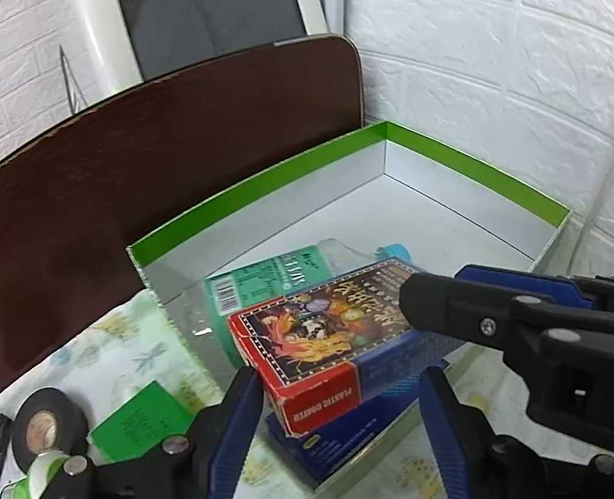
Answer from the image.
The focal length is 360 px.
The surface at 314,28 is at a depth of 29.7 cm.
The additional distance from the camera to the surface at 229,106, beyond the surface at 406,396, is 6.2 cm.
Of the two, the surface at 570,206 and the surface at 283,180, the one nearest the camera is the surface at 570,206.
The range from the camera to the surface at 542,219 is 23.7 cm.
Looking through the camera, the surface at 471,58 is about 21.8 cm away.
